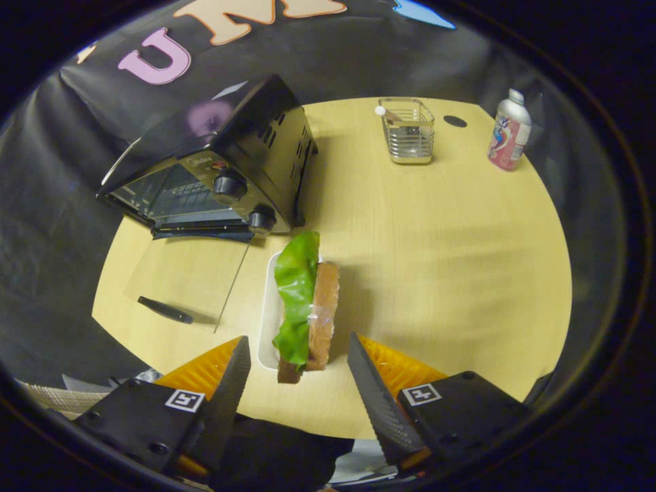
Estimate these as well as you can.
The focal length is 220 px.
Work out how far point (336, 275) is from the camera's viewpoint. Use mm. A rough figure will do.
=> 158 mm
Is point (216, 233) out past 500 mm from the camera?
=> no
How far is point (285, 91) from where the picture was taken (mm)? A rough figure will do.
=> 279 mm
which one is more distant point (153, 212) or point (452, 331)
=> point (153, 212)
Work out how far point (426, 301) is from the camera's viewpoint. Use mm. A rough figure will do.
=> 269 mm
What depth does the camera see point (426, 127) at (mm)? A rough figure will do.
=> 291 mm
